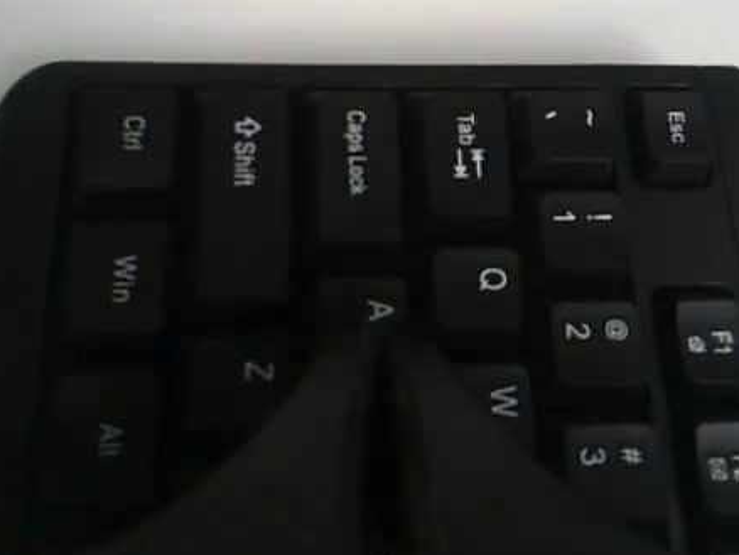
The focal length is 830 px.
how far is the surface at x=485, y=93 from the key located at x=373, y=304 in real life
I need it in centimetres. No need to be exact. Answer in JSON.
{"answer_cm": 4}
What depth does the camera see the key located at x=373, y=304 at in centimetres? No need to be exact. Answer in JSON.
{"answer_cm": 13}
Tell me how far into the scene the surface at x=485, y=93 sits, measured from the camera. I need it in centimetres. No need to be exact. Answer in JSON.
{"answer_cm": 14}
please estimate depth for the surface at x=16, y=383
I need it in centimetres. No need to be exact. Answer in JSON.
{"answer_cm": 13}
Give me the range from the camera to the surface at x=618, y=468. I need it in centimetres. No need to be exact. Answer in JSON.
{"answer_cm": 13}
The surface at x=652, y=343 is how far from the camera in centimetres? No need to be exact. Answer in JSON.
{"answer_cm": 14}
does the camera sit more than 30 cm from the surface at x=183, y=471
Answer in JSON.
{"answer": false}
